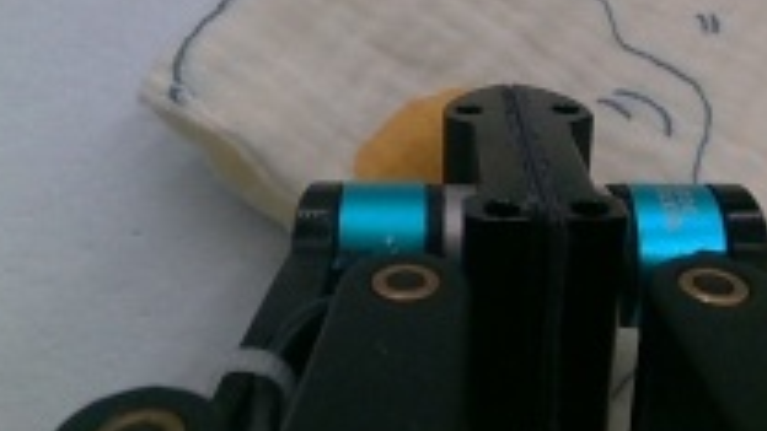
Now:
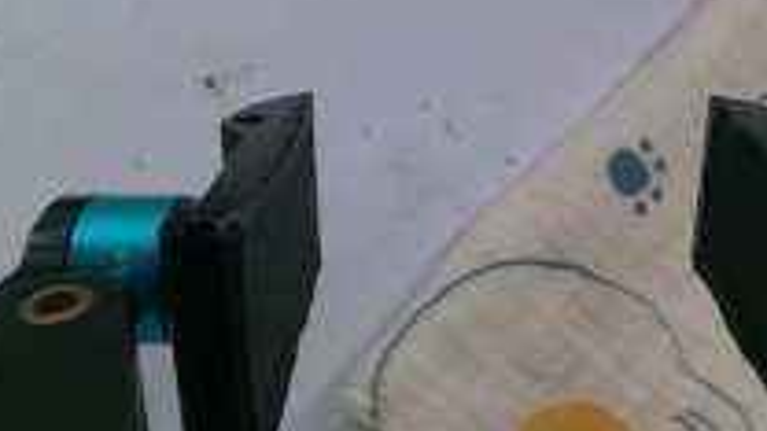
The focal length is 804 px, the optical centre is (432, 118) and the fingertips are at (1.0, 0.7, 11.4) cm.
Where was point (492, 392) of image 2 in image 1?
[345, 80]
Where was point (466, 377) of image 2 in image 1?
[309, 61]
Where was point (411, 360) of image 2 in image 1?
[231, 34]
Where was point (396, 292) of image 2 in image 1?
out of view
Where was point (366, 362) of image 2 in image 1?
[173, 41]
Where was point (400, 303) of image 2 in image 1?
out of view
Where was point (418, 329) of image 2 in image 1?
[245, 0]
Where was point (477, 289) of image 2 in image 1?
out of view
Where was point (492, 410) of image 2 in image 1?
[344, 101]
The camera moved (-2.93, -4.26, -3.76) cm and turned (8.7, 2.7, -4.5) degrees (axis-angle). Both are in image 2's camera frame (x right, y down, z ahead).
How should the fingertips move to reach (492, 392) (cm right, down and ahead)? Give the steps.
Same point in image 1: (345, 80)
Lens distortion: small
With the camera's turn undone = (345, 80) rotated by (-8.7, -2.7, 4.5) degrees = (304, 194)
Shift in y = 194 - 392 = -198 px
Pixels from centre = 194 - 118 = 76 px
Depth = (focal length * move down - pixels from centre * move ahead) / shift = (804 * (-4.26) - 76 * (-3.76)) / (-198) = (-3425.04 - (-285.76)) / (-198) = -3139.28 / (-198) = 15.9 cm
Right of the camera = (x - centre x) * depth / focal length = (492 - 432) * 15.9 / 804 = 1.2 cm
Down from the camera = (y - centre y) * depth / focal length = (392 - 118) * 15.9 / 804 = 5.4 cm
Offset = (right, down, depth) - fingertips = (1.2, 5.4, 15.9) - (1.0, 0.7, 11.4) = (0.2, 4.7, 4.5) cm
Between the fingers? no
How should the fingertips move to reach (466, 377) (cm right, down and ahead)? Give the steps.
Same point in image 1: (309, 61)
Lens distortion: small
With the camera's turn undone = (309, 61) rotated by (-8.7, -2.7, 4.5) degrees = (270, 172)
Shift in y = 172 - 377 = -205 px
Pixels from centre = 172 - 118 = 54 px
Depth = (focal length * move down - pixels from centre * move ahead) / shift = (804 * (-4.26) - 54 * (-3.76)) / (-205) = (-3425.04 - (-203.04)) / (-205) = -3222 / (-205) = 15.7 cm
Right of the camera = (x - centre x) * depth / focal length = (466 - 432) * 15.7 / 804 = 0.7 cm
Down from the camera = (y - centre y) * depth / focal length = (377 - 118) * 15.7 / 804 = 5.1 cm
Offset = (right, down, depth) - fingertips = (0.7, 5.1, 15.7) - (1.0, 0.7, 11.4) = (-0.3, 4.4, 4.3) cm
Between the fingers? no
